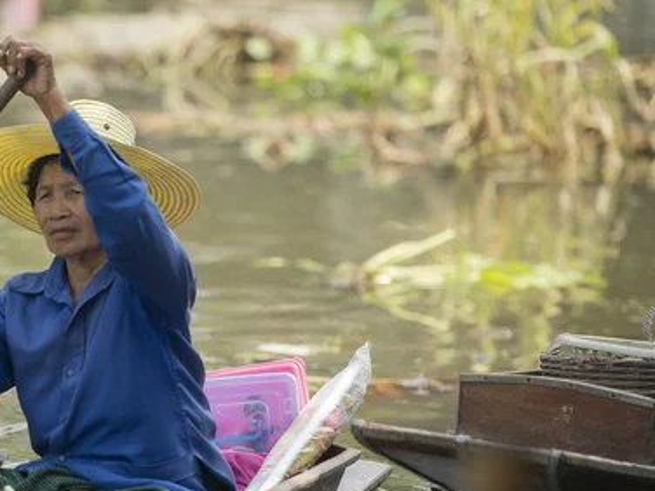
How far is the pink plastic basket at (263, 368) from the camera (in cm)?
956.3
